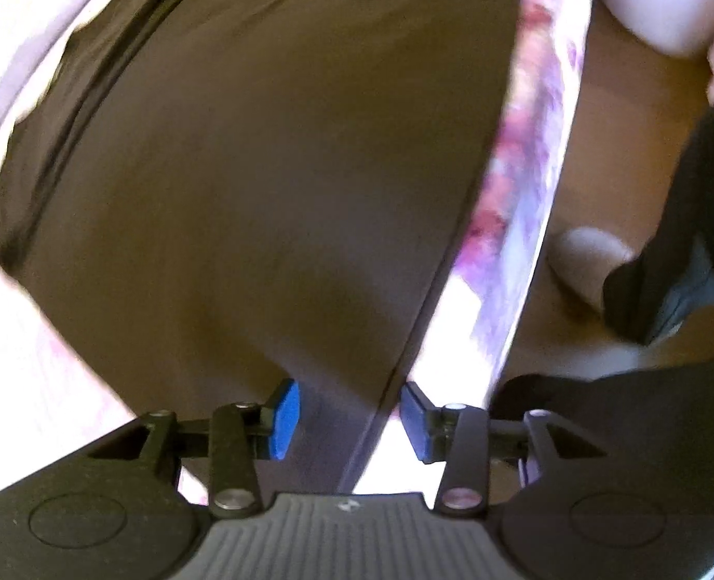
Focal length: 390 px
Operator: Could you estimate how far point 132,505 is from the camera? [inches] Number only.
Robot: 2.0
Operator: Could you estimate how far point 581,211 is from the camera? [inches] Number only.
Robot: 26.4
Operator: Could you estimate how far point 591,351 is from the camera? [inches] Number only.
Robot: 24.1
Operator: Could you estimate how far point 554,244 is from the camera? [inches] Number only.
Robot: 25.7
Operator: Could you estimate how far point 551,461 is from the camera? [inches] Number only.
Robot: 2.6
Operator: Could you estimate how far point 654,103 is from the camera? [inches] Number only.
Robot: 25.7
